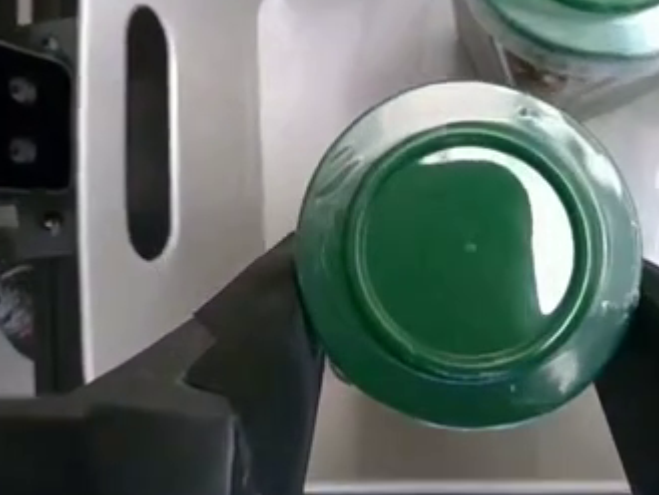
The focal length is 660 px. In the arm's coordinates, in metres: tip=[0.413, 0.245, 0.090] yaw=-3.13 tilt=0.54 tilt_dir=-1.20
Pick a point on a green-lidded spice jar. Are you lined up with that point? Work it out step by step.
Green-lidded spice jar: pixel (467, 253)
Spot straight below the gripper: (454, 262)
Offset right in the image ~ 0.004 m
Offset up in the image ~ 0.002 m
Image right, in the arm's axes = (cos(yaw), sin(yaw)) = (cos(-3.13), sin(-3.13)) = (-1.000, -0.012)
Image up, in the arm's axes = (-sin(yaw), cos(yaw)) = (0.012, -1.000)
Move = offset right * image right + offset up * image up = 0.004 * (-1.000, -0.012) + 0.002 * (0.012, -1.000) = (-0.004, -0.002) m
New position = tip + move = (0.413, 0.245) + (-0.004, -0.002) = (0.409, 0.243) m
Distance to move = sqrt((-0.004)**2 + (-0.002)**2) = 0.004 m
Lined up (within 0.02 m)? 0.004 < 0.02, so yes
